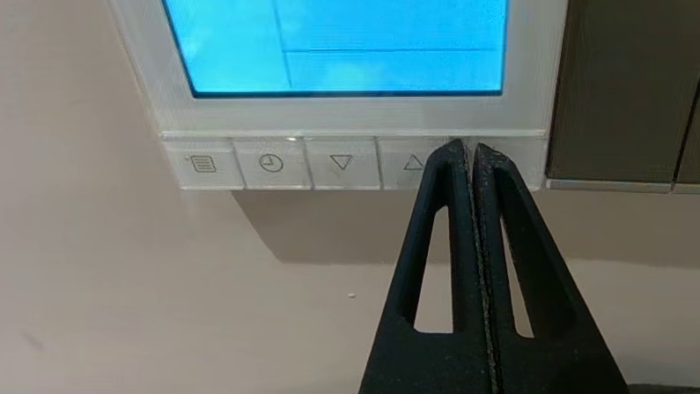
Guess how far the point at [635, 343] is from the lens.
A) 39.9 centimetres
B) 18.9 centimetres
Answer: B) 18.9 centimetres
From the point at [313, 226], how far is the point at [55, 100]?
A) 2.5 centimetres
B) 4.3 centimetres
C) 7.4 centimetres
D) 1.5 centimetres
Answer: C) 7.4 centimetres
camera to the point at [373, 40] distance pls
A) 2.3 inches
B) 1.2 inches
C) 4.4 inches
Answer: C) 4.4 inches
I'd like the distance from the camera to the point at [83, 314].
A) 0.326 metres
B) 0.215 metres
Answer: B) 0.215 metres
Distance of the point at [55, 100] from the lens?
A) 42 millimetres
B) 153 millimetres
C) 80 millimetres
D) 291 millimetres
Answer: B) 153 millimetres
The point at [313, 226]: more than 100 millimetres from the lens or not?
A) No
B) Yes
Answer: B) Yes
